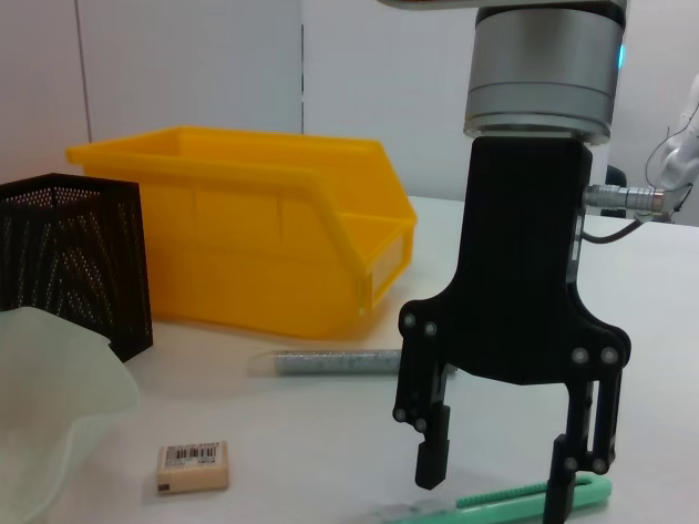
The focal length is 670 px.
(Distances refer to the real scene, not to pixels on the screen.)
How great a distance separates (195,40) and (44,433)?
0.478m

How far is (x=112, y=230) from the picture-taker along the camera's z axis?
0.399 m

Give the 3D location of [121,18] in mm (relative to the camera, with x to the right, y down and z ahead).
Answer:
(-199, -212, 592)

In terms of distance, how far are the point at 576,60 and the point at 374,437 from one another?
0.699ft

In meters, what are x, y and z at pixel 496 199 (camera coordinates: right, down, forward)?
(0.052, -0.022, 0.240)

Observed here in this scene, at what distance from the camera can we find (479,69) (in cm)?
23.7

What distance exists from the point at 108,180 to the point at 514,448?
288 mm

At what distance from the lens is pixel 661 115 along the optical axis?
7.162 feet

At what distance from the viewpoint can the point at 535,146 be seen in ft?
0.764

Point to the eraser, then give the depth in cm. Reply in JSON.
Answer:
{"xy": [193, 465], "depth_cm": 30.6}

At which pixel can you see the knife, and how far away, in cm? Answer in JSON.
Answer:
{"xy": [515, 506], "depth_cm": 29.4}

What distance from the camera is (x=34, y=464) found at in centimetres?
31.6

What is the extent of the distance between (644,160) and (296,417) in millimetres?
2151

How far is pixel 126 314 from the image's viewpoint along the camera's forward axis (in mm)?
421

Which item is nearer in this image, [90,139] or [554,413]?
[554,413]

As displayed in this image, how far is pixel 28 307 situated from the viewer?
0.351 meters

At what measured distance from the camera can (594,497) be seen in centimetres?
30.5

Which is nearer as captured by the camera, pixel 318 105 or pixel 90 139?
pixel 90 139

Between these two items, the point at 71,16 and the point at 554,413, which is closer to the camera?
the point at 554,413
